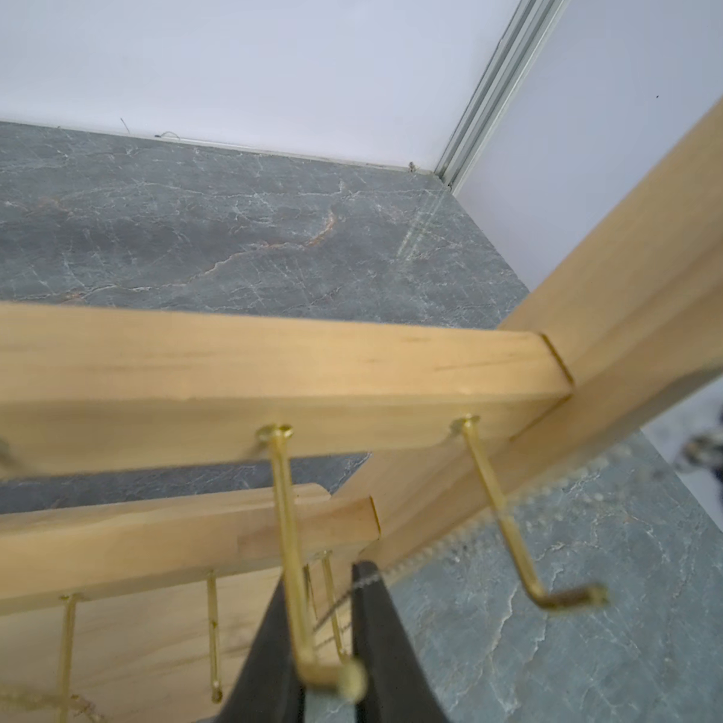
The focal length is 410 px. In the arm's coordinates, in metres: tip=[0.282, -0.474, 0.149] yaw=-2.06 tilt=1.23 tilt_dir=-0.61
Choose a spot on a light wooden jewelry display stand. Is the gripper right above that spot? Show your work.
Light wooden jewelry display stand: pixel (114, 369)
Going straight down, the gripper lands at: (228, 667)
Gap right in the picture ≈ -0.048 m
Gap up in the picture ≈ 0.013 m
Picture right, in the arm's axes = (cos(yaw), sin(yaw)) = (cos(-2.06), sin(-2.06)) = (-0.470, -0.883)
Picture up, in the arm's axes = (-sin(yaw), cos(yaw)) = (0.883, -0.470)
Move = gap right × picture right + gap up × picture up = -0.048 × (-0.470, -0.883) + 0.013 × (0.883, -0.470) = (0.034, 0.036) m
Goal = tip + move = (0.282, -0.474) + (0.034, 0.036) = (0.316, -0.438) m
Distance to move = √(0.034² + 0.036²) = 0.050 m
Lined up (within 0.02 m)? 0.050 ≥ 0.02, so no
